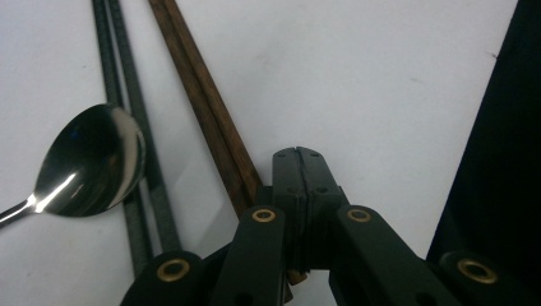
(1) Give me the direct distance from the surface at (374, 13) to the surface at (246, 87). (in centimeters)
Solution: The 3D distance between the surface at (374, 13) and the surface at (246, 87) comes to 7.9 centimeters.
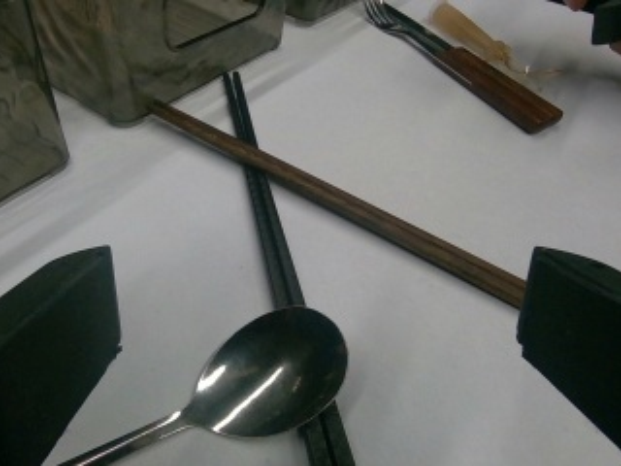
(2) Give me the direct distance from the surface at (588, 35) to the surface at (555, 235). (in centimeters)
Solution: The 3D distance between the surface at (588, 35) and the surface at (555, 235) comes to 32.0 centimeters.
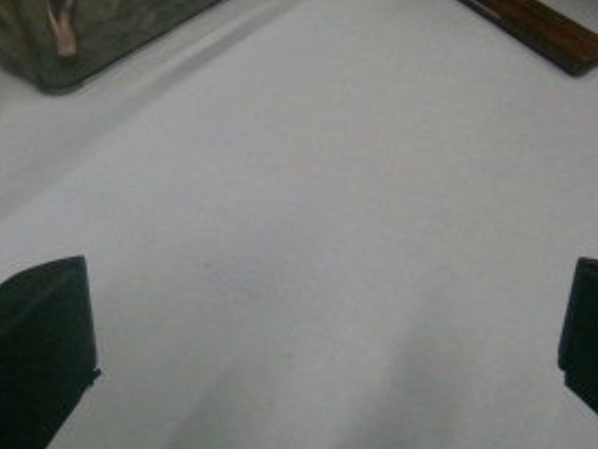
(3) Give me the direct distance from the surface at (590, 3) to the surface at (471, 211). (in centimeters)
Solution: The 3D distance between the surface at (590, 3) and the surface at (471, 211) comes to 23.4 centimeters.
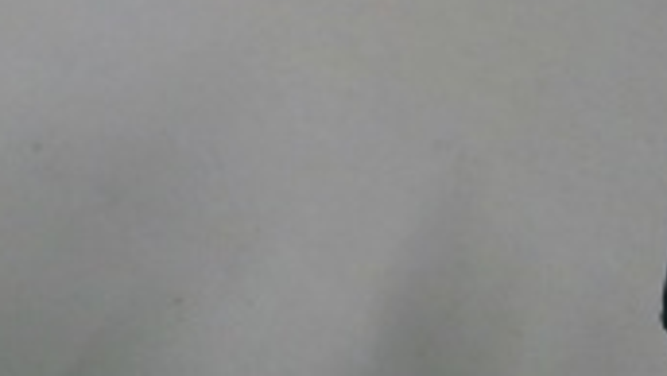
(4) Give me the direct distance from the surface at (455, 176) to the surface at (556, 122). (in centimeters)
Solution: The 3D distance between the surface at (455, 176) and the surface at (556, 122) comes to 2.9 centimeters.
